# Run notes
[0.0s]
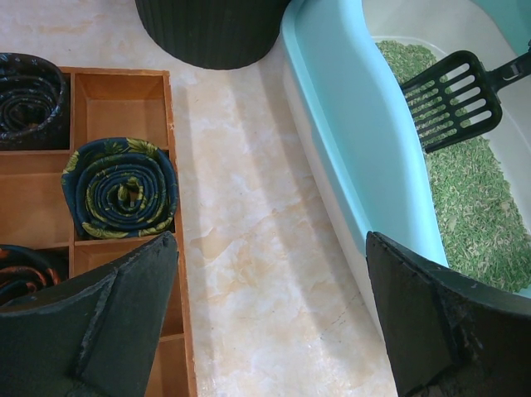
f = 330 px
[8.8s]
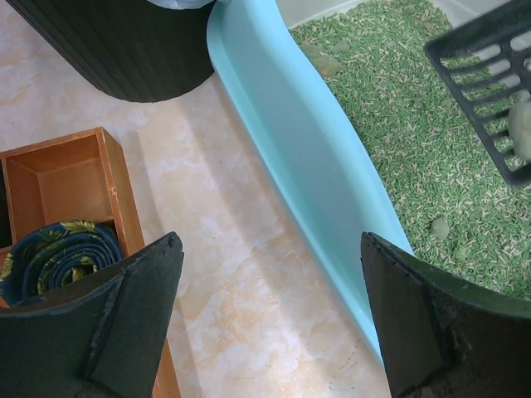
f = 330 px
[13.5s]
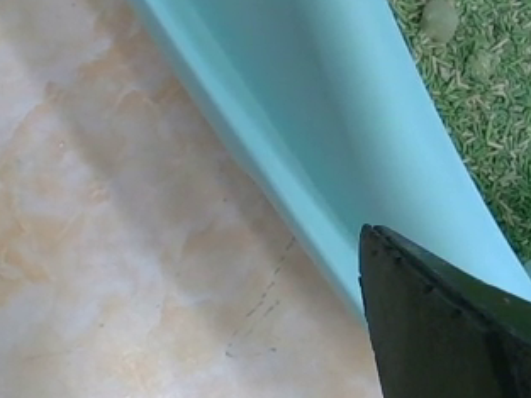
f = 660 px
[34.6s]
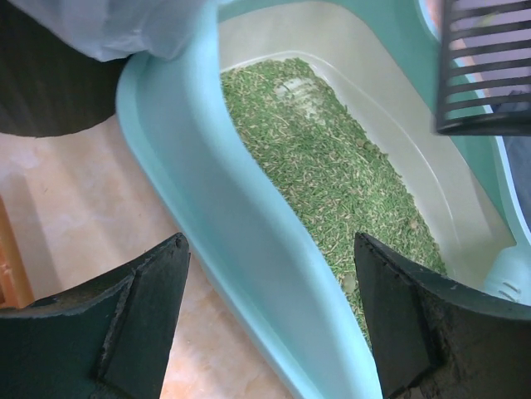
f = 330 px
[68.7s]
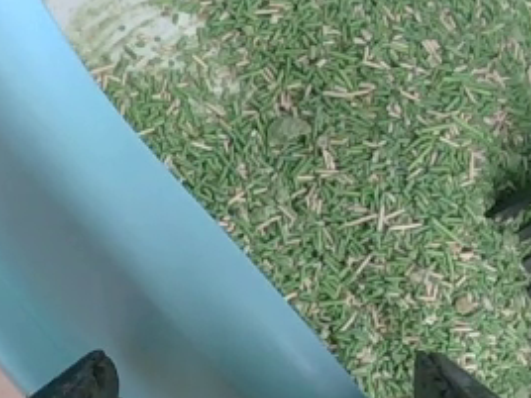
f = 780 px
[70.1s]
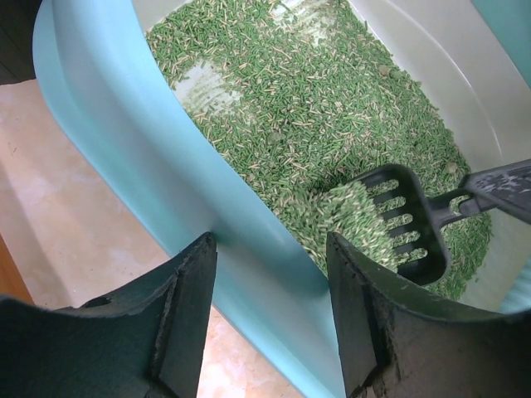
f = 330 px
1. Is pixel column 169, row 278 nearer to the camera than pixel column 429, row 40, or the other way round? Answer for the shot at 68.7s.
pixel column 169, row 278
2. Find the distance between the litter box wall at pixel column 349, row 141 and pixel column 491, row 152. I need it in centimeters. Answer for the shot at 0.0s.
31.2
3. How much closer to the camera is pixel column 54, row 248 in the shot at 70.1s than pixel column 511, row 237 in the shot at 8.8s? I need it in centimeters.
7.2
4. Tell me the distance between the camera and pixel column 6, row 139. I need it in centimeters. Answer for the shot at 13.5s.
27.9
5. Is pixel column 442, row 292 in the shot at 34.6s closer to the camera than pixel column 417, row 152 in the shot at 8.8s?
Yes.
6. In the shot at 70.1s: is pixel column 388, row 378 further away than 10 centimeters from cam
No.
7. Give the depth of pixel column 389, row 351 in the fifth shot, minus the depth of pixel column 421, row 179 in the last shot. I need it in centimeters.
-5.6
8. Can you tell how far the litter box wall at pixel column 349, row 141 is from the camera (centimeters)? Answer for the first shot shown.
28.5
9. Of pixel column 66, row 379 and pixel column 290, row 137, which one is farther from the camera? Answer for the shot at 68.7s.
pixel column 290, row 137
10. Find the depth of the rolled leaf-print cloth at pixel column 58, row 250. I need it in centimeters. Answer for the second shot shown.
26.8
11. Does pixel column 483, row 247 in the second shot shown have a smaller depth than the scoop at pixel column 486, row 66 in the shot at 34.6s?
No.
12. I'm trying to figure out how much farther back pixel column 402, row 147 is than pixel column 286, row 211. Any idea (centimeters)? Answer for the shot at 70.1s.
5.4
